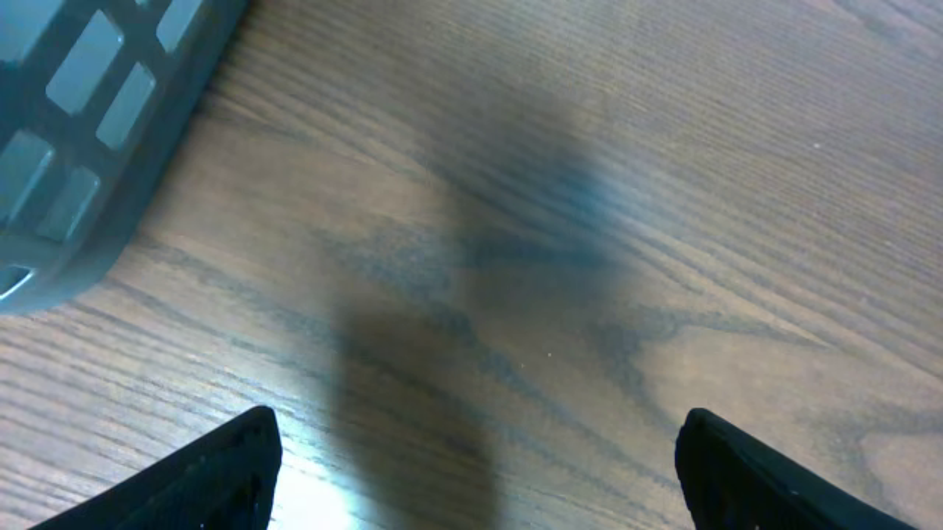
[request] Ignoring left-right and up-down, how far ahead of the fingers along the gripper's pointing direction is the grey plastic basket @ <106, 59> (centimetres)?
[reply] The forward distance from the fingertips along the gripper's pointing direction to the grey plastic basket @ <106, 59> is 7.2cm.
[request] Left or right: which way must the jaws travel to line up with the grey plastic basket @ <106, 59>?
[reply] Horizontally, the grey plastic basket @ <106, 59> is offset from the gripper to the left.
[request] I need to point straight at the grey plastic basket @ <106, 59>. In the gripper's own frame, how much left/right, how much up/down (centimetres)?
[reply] The in-plane displacement from the gripper axis to the grey plastic basket @ <106, 59> amounts to 10.1cm to the left and 6.6cm up.
